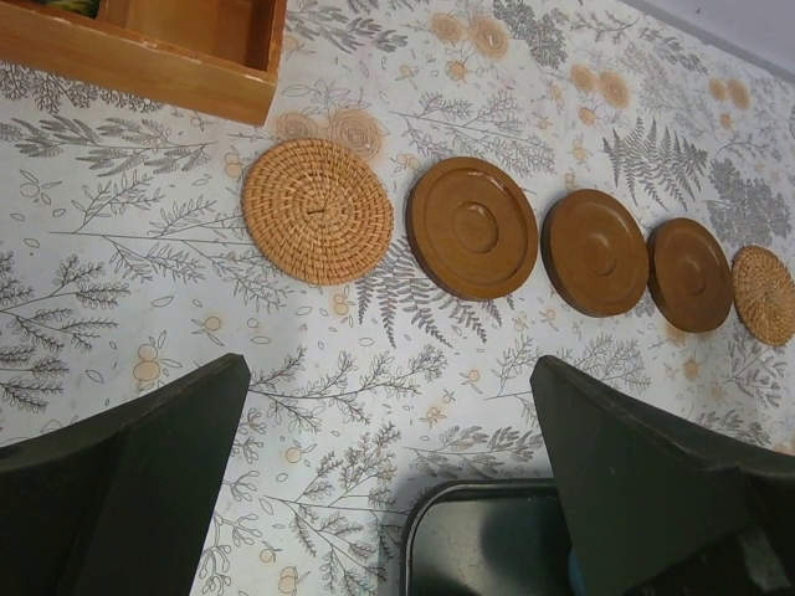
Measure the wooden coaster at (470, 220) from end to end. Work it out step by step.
Real size ~ 10.7 cm
Opposite edges: (438, 163), (504, 294)
Apparent size = sqrt((504 - 438)**2 + (294 - 163)**2) = 147 px
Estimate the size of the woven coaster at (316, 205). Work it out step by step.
Real size ~ 9.7 cm
Opposite edges: (283, 143), (351, 280)
Apparent size = sqrt((351 - 283)**2 + (280 - 143)**2) = 153 px
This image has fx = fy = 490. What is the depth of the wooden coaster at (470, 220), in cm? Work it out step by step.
Distance from the camera = focal length * real size / apparent size = 490 * 10.7 / 147 = 35.7 cm
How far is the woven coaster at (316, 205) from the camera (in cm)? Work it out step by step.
Distance from the camera = focal length * real size / apparent size = 490 * 9.7 / 153 = 31.1 cm
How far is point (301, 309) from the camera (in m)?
0.300
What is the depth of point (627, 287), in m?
0.409
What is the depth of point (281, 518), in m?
0.272
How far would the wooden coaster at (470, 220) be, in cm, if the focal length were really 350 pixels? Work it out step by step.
Distance from the camera = focal length * real size / apparent size = 350 * 10.7 / 147 = 25.5 cm
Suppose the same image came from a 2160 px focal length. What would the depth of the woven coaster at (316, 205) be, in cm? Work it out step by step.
Distance from the camera = focal length * real size / apparent size = 2160 * 9.7 / 153 = 136.9 cm
